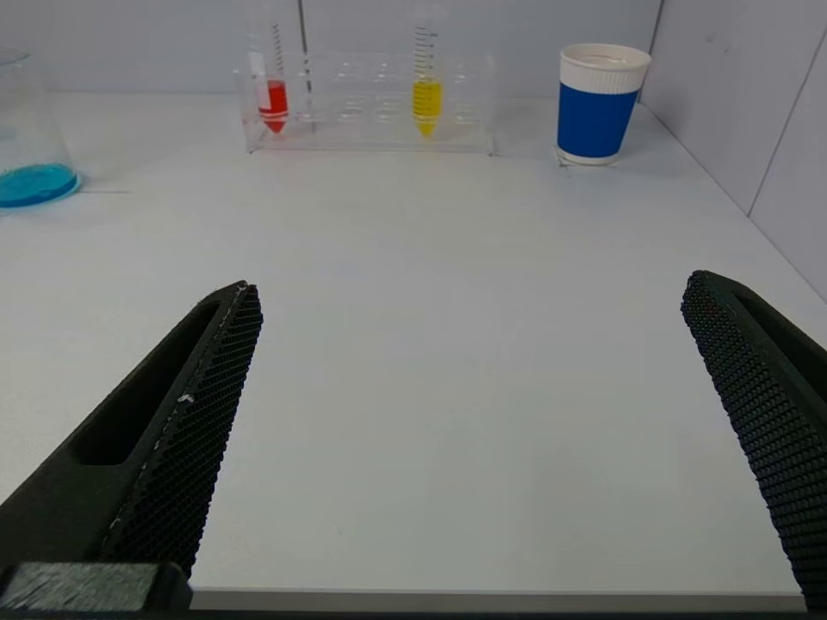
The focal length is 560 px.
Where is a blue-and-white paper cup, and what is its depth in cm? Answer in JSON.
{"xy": [602, 74], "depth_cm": 46.3}
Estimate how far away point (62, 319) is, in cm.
33.8
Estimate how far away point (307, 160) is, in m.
0.523
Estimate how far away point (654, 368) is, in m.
0.313
